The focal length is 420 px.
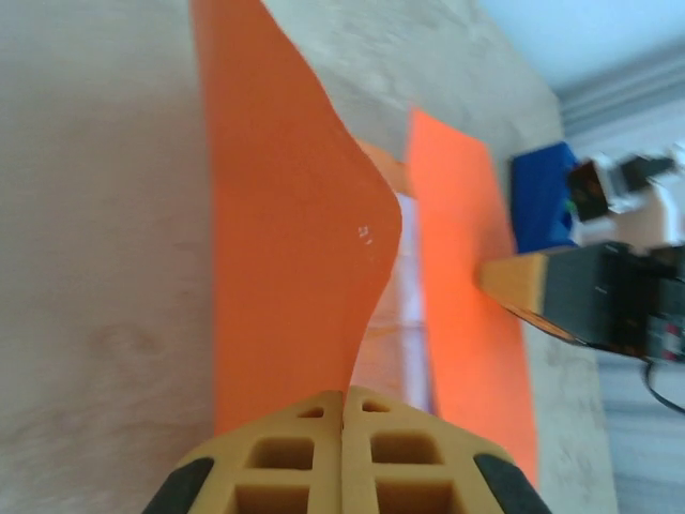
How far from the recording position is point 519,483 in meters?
0.056

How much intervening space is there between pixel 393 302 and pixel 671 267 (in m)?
0.156

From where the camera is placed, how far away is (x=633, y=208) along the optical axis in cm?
26.3

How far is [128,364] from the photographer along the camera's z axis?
0.582 feet

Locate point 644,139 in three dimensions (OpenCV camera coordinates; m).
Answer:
(0.549, -0.205, 0.738)

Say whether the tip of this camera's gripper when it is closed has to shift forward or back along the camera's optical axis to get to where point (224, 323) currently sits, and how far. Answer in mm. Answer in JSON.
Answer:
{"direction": "forward", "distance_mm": 112}

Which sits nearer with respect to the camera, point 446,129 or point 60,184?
point 60,184

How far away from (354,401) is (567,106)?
3.059 ft

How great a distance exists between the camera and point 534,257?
0.245 m

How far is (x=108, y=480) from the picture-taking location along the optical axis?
165 mm

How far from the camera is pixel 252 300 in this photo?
0.668ft

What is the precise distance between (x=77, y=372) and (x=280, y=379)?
0.271ft

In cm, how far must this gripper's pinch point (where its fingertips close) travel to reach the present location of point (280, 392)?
10.5

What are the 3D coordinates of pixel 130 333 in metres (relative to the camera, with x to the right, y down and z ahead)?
(-0.090, 0.034, 0.180)

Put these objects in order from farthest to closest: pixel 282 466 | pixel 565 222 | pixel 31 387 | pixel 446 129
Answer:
pixel 565 222, pixel 446 129, pixel 31 387, pixel 282 466

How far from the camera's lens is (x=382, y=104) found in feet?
1.149

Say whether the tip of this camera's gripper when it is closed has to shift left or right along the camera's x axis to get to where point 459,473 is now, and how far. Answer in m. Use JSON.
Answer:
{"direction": "right", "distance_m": 0.016}

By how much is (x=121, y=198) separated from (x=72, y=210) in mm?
21

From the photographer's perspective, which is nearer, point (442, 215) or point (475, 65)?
point (442, 215)

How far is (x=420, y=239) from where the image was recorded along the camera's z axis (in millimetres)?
226

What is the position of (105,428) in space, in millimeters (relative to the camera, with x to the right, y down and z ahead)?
(-94, 70, 167)

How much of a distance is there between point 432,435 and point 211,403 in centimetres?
15.7

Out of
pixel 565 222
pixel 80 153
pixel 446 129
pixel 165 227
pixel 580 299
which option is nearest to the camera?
pixel 80 153

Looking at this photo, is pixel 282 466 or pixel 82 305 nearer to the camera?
pixel 282 466

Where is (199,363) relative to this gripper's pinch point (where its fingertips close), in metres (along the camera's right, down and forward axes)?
(-0.067, 0.018, 0.106)

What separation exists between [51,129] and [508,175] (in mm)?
490

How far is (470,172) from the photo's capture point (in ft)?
0.929
